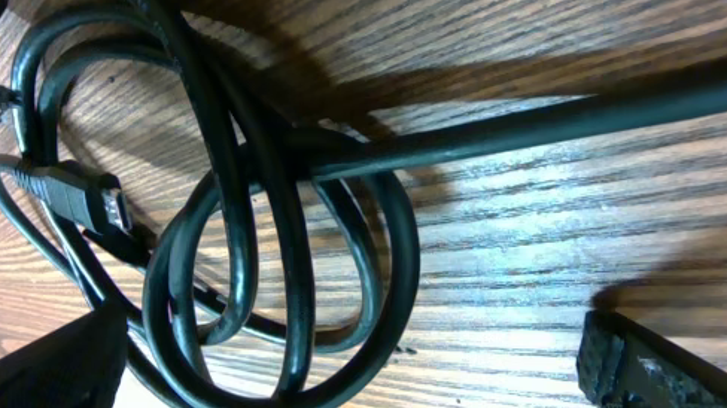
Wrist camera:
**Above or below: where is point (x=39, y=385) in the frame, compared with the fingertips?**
below

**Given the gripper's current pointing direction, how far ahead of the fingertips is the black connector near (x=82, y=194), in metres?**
0.031 metres

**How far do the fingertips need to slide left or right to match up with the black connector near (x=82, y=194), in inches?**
left: 2.7 inches

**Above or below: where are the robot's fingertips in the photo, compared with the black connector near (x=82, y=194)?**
below

